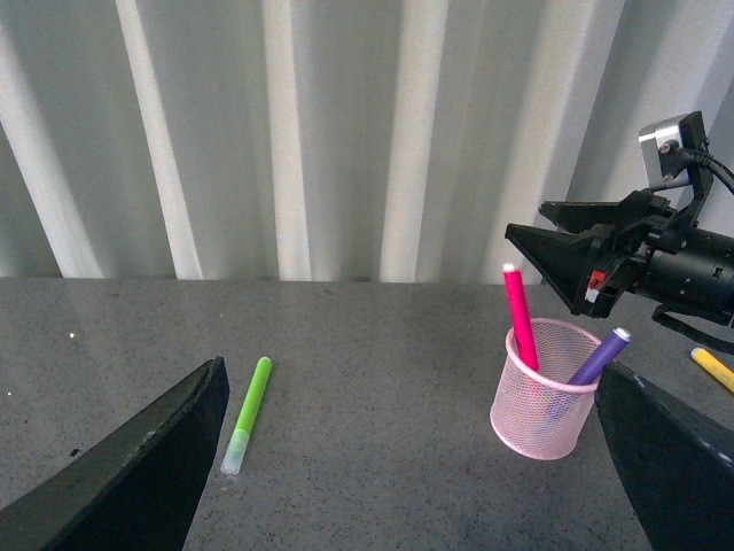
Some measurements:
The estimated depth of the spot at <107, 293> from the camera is 61.3 centimetres.
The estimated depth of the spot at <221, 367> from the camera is 9.7 centimetres.
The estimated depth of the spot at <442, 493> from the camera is 37.6 centimetres.
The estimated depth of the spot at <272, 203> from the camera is 62.2 centimetres.
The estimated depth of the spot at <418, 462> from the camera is 40.1 centimetres.
